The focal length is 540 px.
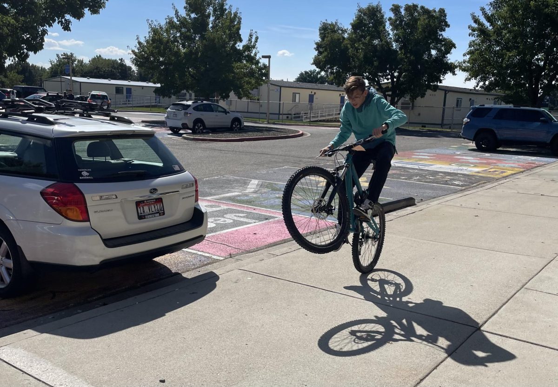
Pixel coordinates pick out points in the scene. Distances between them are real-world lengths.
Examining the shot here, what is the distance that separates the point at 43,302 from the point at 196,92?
106 feet

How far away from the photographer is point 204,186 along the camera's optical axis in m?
10.9

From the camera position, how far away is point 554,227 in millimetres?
8039

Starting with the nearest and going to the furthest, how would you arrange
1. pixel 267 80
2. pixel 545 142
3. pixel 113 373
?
pixel 113 373 → pixel 545 142 → pixel 267 80

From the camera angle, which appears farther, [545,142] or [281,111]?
[281,111]

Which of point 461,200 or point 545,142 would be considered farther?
point 545,142

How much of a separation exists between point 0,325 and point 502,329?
3.98m

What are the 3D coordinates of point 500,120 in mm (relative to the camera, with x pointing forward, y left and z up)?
(22031, -9022, 2972)

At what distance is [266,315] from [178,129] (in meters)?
22.6

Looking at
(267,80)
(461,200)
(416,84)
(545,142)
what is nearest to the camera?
(461,200)

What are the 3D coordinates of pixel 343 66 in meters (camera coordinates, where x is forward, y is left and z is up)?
(37.94, -4.55, 8.90)

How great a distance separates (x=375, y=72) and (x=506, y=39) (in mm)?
9933

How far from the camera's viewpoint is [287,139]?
24.3 m

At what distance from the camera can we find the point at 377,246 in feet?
18.8

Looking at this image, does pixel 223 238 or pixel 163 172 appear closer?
pixel 163 172

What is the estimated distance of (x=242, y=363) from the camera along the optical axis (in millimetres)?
3639

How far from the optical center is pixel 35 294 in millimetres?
5051

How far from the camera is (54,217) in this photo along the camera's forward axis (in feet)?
14.9

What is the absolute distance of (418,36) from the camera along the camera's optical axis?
3538 centimetres

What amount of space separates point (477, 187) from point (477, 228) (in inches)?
188

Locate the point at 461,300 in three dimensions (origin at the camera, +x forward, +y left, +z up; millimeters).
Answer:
(4898, -1656, -968)

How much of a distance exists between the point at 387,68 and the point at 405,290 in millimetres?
33680

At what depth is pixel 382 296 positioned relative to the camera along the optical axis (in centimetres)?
501
